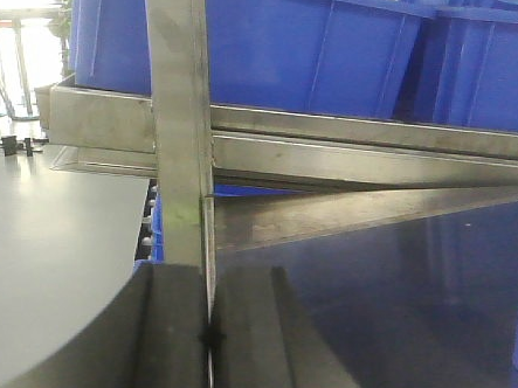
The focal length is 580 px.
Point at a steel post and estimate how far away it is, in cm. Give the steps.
Pixel: (179, 88)
Endpoints: (152, 113), (209, 109)
Size in pixels = sqrt((209 - 152)^2 + (113 - 109)^2) = 57 px
Actual size: about 6.3 cm
Distance = focal length * actual size / size in pixels = 580 * 6.3 / 57 = 64.1 cm
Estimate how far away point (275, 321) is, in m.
0.09
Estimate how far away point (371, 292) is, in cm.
44.8
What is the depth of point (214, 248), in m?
0.53
